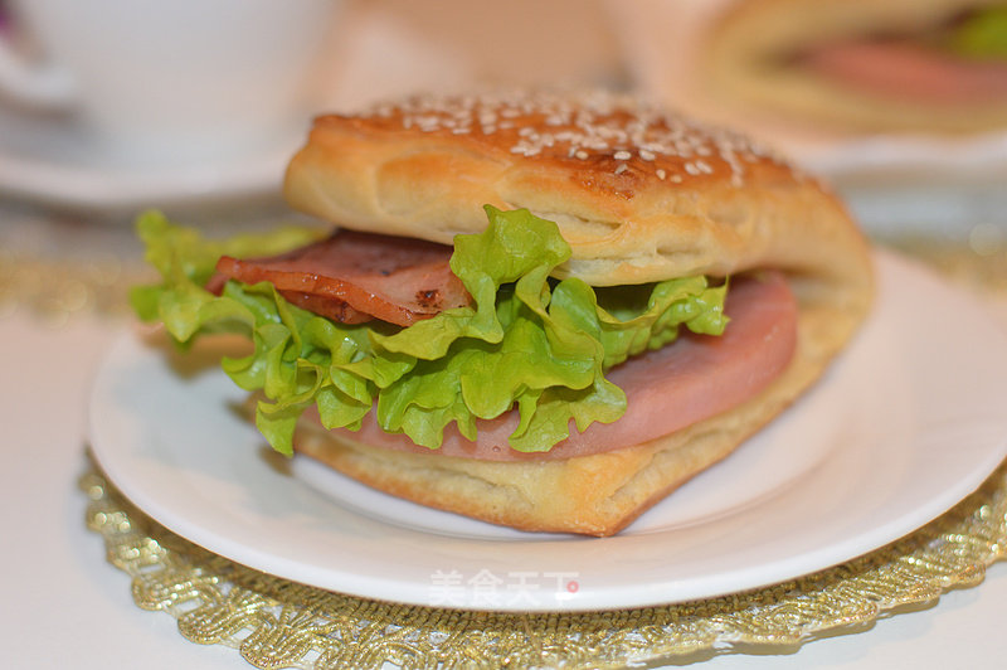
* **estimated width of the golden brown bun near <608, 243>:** 4.3 in
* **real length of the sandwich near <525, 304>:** 5.4 in
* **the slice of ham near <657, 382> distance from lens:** 11.5 in
